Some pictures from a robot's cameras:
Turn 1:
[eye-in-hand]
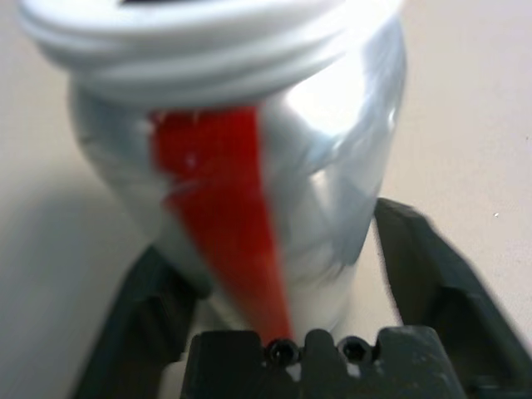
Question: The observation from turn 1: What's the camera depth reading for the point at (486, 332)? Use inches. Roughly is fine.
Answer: 3

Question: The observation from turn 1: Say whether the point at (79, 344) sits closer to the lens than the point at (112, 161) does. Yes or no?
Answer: Yes.

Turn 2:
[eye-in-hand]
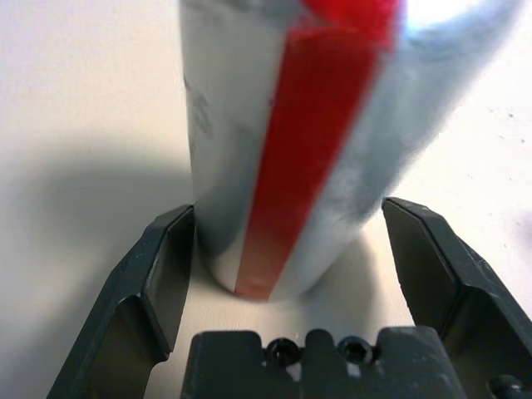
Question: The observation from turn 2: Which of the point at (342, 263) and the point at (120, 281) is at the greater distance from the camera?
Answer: point at (342, 263)

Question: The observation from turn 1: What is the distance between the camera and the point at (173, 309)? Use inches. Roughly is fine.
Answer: 3

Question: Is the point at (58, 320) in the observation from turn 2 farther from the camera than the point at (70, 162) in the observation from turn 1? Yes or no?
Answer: No.

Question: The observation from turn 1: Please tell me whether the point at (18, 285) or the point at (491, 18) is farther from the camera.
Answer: point at (491, 18)

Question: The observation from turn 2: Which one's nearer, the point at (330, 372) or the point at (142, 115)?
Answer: point at (330, 372)

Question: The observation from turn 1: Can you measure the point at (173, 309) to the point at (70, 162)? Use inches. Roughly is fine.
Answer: 5

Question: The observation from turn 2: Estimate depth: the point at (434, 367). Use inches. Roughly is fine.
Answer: 2

